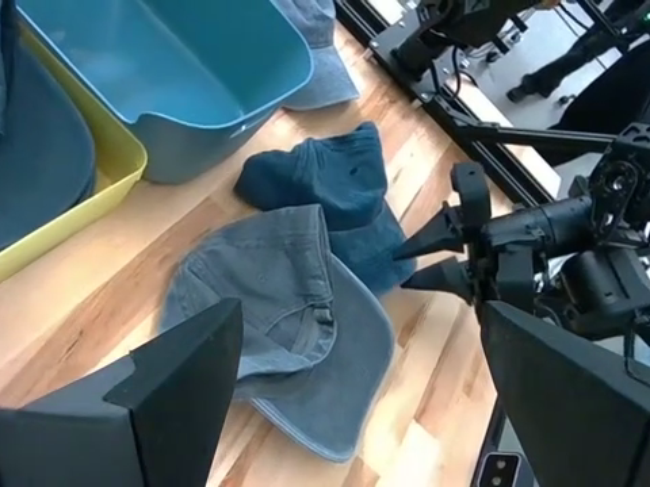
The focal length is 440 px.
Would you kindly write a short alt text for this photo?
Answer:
Robot grippers reach over caps lying beside plastic bins on a wooden table.
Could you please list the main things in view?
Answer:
Caps, a blue bin, a yellow bin, robot grippers, a wooden tabletop
How far is the dark blue hat at pixel (328, 190) from me, looking through this camera? Roughly is fine.
Answer:
455 mm.
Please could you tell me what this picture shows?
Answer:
A wrist-camera view shows a wooden work surface with blue and grey-blue caps, a blue bin and a yellow bin, while a black robot arm reaches in from the right.
Which is further off, the grey-blue hat at pixel (280, 318) or the surface at (469, 342)?
Answer:
The surface at (469, 342).
